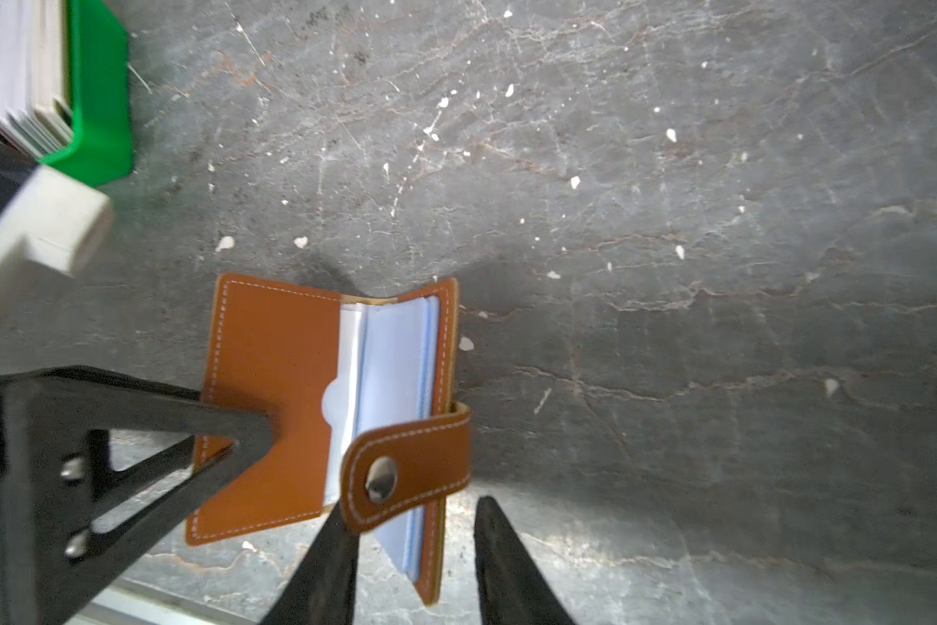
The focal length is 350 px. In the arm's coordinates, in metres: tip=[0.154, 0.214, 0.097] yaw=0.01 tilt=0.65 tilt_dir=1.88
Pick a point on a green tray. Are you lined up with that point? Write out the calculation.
Green tray: pixel (97, 158)
Where the gripper would land if lowered vertically: (414, 512)
Error right in the image ≈ -0.216 m
Error up in the image ≈ 0.158 m
Image right, in the arm's axes = (cos(yaw), sin(yaw)) = (cos(0.01), sin(0.01)) = (1.000, 0.010)
Image up, in the arm's axes = (-sin(yaw), cos(yaw)) = (-0.010, 1.000)
Move = error right × image right + error up × image up = -0.216 × (1.000, 0.010) + 0.158 × (-0.010, 1.000) = (-0.218, 0.156) m
Goal = tip + move = (0.154, 0.214) + (-0.218, 0.156) = (-0.064, 0.370) m
Length of the move = √((-0.218)² + 0.156²) = 0.268 m
Lined up (within 0.02 m)? 0.268 ≥ 0.02, so no
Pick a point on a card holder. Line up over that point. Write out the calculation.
Card holder: pixel (272, 349)
Where the gripper would land if lowered vertically: (414, 512)
Error right in the image ≈ -0.081 m
Error up in the image ≈ 0.044 m
Image right, in the arm's axes = (cos(yaw), sin(yaw)) = (cos(0.01), sin(0.01)) = (1.000, 0.010)
Image up, in the arm's axes = (-sin(yaw), cos(yaw)) = (-0.010, 1.000)
Move = error right × image right + error up × image up = -0.081 × (1.000, 0.010) + 0.044 × (-0.010, 1.000) = (-0.081, 0.043) m
Goal = tip + move = (0.154, 0.214) + (-0.081, 0.043) = (0.073, 0.257) m
Length of the move = √((-0.081)² + 0.043²) = 0.092 m
Lined up before the move (within 0.02 m)? 0.092 ≥ 0.02, so no
